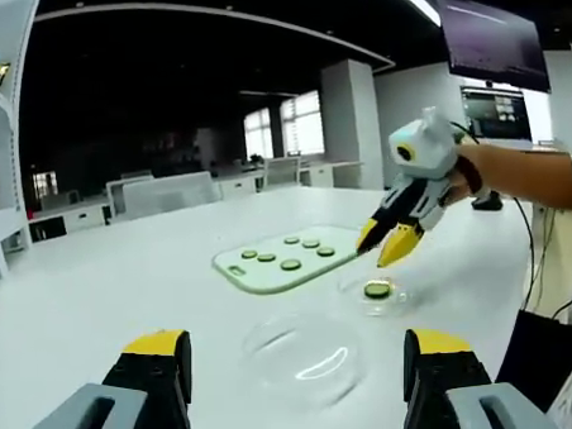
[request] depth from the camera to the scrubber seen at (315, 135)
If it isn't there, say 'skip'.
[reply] skip
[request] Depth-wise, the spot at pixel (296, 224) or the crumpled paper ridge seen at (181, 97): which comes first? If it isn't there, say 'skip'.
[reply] skip
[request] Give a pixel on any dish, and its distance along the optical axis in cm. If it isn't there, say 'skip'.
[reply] (376, 294), 29.7 cm
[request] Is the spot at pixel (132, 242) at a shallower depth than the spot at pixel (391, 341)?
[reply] nope
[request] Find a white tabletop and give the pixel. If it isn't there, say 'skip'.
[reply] (110, 286)
